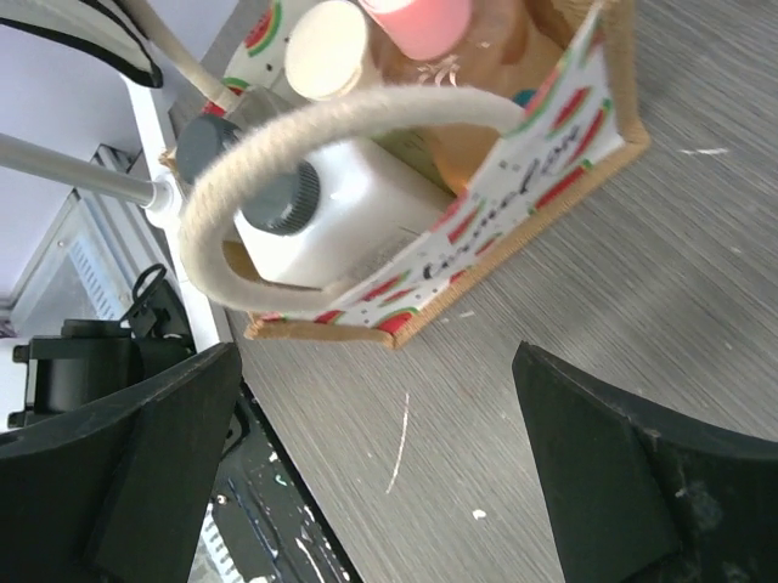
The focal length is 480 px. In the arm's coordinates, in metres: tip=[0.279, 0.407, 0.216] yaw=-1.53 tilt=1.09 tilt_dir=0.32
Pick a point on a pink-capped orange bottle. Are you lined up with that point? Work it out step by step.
Pink-capped orange bottle: at (484, 45)
Going straight down, the gripper lands at: (517, 361)
Offset right in the image ≈ 0.032 m, after correcting for the viewing angle (in raw pixels, the point is left of the landing spot)
Offset up in the image ≈ 0.111 m
Image right, in the arm's axes = (cos(yaw), sin(yaw)) = (cos(-1.53), sin(-1.53)) = (0.041, -0.999)
Image up, in the arm's axes = (-sin(yaw), cos(yaw)) = (0.999, 0.041)
Move = offset right · image right + offset up · image up = 0.032 · (0.041, -0.999) + 0.111 · (0.999, 0.041) = (0.112, -0.027) m
Goal = tip + move = (0.279, 0.407) + (0.112, -0.027) = (0.391, 0.380) m
Length of the move = √(0.112² + (-0.027)²) = 0.115 m
Lined up (within 0.02 m)? 0.115 ≥ 0.02, so no
